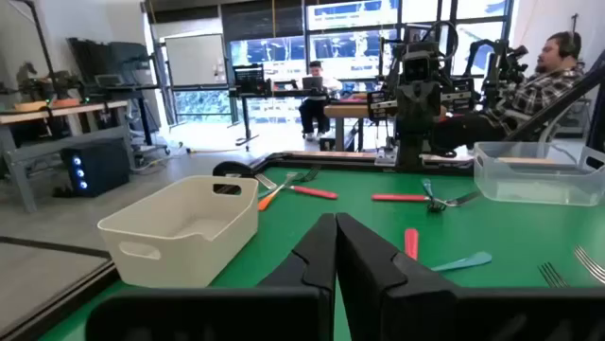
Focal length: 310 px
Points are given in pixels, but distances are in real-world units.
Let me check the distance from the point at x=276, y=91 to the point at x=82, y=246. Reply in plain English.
From the point at x=276, y=91 to the point at x=82, y=246 it is 318cm.

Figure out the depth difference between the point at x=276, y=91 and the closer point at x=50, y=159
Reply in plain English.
The point at x=276, y=91 is more remote from the camera than the point at x=50, y=159 by 135cm.

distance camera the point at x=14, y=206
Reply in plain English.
The estimated depth of the point at x=14, y=206 from the camera is 295cm.

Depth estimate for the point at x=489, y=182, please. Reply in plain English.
The range from the camera to the point at x=489, y=182 is 56cm.

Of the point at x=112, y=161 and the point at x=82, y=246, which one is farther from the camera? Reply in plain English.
Between the point at x=82, y=246 and the point at x=112, y=161, the one lying at greater depth is the point at x=112, y=161.

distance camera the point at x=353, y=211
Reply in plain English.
Seen from the camera, the point at x=353, y=211 lies at a depth of 55cm.

